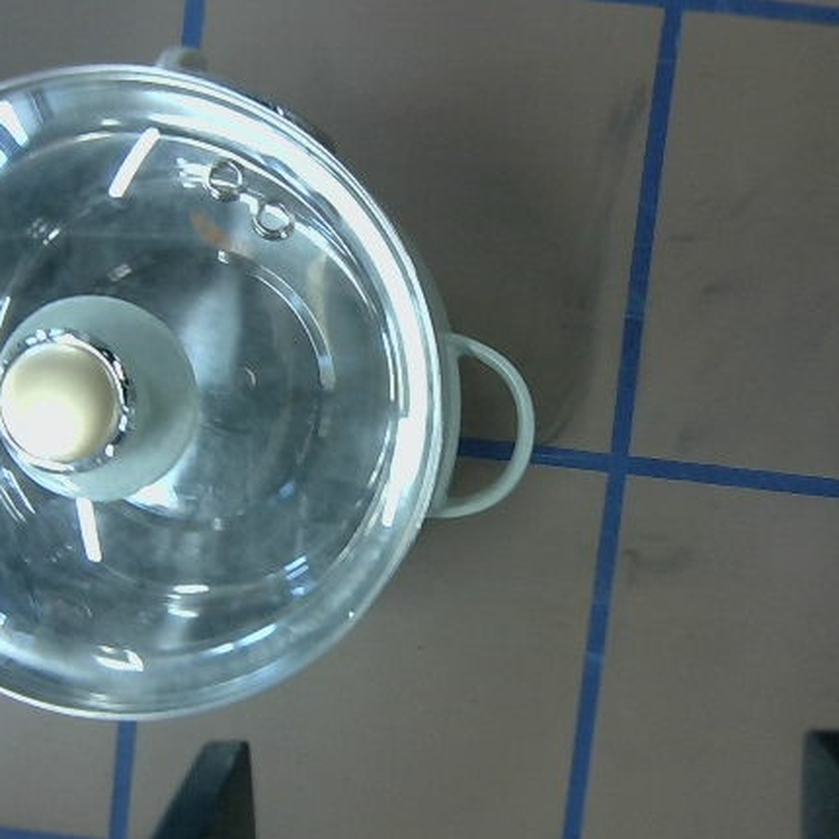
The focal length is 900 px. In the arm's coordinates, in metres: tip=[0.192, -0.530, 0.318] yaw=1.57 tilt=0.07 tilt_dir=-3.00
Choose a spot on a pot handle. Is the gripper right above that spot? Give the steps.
Pot handle: pixel (477, 352)
Where the gripper would land: (485, 519)
Error right in the image ≈ -0.004 m
Error up in the image ≈ 0.082 m
Image right, in the arm's axes = (cos(yaw), sin(yaw)) = (cos(1.57), sin(1.57)) = (0.001, 1.000)
Image up, in the arm's axes = (-sin(yaw), cos(yaw)) = (-1.000, 0.001)
Move = error right × image right + error up × image up = -0.004 × (0.001, 1.000) + 0.082 × (-1.000, 0.001) = (-0.082, -0.004) m
Target = tip + move = (0.192, -0.530) + (-0.082, -0.004) = (0.110, -0.534) m
Length of the move = √((-0.082)² + (-0.004)²) = 0.082 m
Lined up (within 0.02 m)? 0.082 ≥ 0.02, so no
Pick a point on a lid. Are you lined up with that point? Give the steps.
Lid: pixel (133, 371)
Where the gripper would land: (485, 519)
Error right in the image ≈ -0.114 m
Error up in the image ≈ 0.073 m
Image right, in the arm's axes = (cos(yaw), sin(yaw)) = (cos(1.57), sin(1.57)) = (0.001, 1.000)
Image up, in the arm's axes = (-sin(yaw), cos(yaw)) = (-1.000, 0.001)
Move = error right × image right + error up × image up = -0.114 × (0.001, 1.000) + 0.073 × (-1.000, 0.001) = (-0.073, -0.114) m
Target = tip + move = (0.192, -0.530) + (-0.073, -0.114) = (0.119, -0.644) m
Length of the move = √((-0.073)² + (-0.114)²) = 0.135 m
Lined up (within 0.02 m)? 0.135 ≥ 0.02, so no
